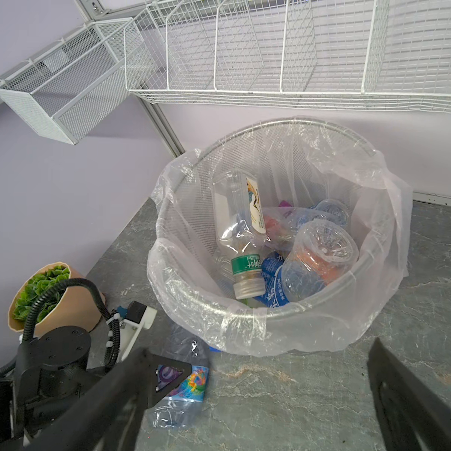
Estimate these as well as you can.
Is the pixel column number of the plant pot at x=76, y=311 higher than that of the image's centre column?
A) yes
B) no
B) no
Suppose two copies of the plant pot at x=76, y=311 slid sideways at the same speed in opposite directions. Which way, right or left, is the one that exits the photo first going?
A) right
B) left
B) left
